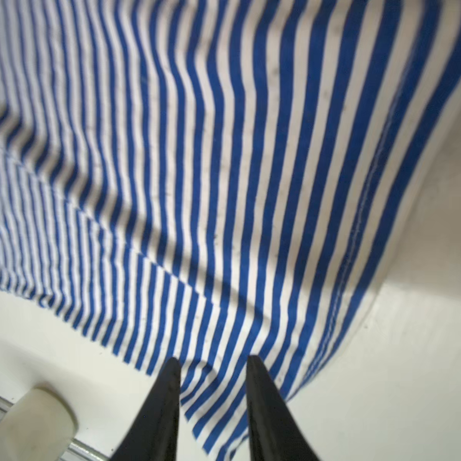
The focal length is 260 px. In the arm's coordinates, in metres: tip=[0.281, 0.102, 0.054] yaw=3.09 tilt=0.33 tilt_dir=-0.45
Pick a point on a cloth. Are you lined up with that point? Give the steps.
Cloth: pixel (161, 165)
Going straight down, the gripper lands at: (235, 297)
Offset right in the image ~ -0.039 m
Offset up in the image ~ 0.064 m
Image right, in the arm's axes = (cos(yaw), sin(yaw)) = (cos(3.09), sin(3.09)) = (-0.999, 0.052)
Image up, in the arm's axes = (-sin(yaw), cos(yaw)) = (-0.052, -0.999)
Move = offset right * image right + offset up * image up = -0.039 * (-0.999, 0.052) + 0.064 * (-0.052, -0.999) = (0.036, -0.066) m
New position = tip + move = (0.281, 0.102) + (0.036, -0.066) = (0.317, 0.036) m
Length of the move = sqrt(0.036**2 + (-0.066)**2) = 0.075 m
Lined up (within 0.02 m)? 0.075 >= 0.02, so no
